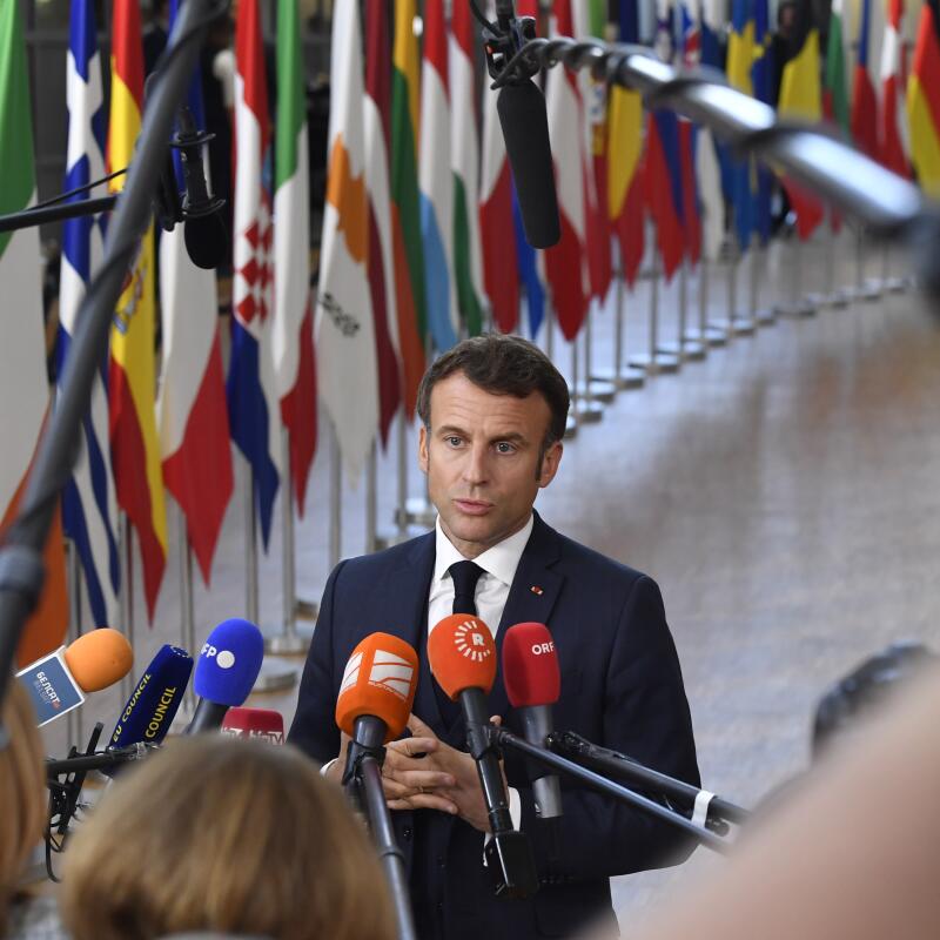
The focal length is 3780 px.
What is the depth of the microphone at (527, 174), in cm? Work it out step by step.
Edge pixels: (518, 80), (542, 249)
Actual size across the line of sight ≈ 20.3 cm
Apparent size = √((542 − 518)² + (249 − 80)²) = 171 px
Depth = focal length × actual size ÷ apparent size = 3780 × 20.3 ÷ 171 = 448.7 cm
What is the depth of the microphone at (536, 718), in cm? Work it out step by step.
Edge pixels: (527, 622), (542, 818)
Actual size across the line of sight ≈ 23.6 cm
Apparent size = √((542 − 527)² + (818 − 622)²) = 197 px
Depth = focal length × actual size ÷ apparent size = 3780 × 23.6 ÷ 197 = 452.8 cm
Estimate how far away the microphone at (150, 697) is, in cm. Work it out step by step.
Edge pixels: (176, 646), (125, 748)
Actual size across the line of sight ≈ 15.0 cm
Apparent size = √((176 − 125)² + (748 − 646)²) = 114 px
Depth = focal length × actual size ÷ apparent size = 3780 × 15.0 ÷ 114 = 497.4 cm
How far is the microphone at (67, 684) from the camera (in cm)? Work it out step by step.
Edge pixels: (29, 700), (129, 643)
Actual size across the line of sight ≈ 15.0 cm
Apparent size = √((129 − 29)² + (700 − 643)²) = 115 px
Depth = focal length × actual size ÷ apparent size = 3780 × 15.0 ÷ 115 = 493.0 cm
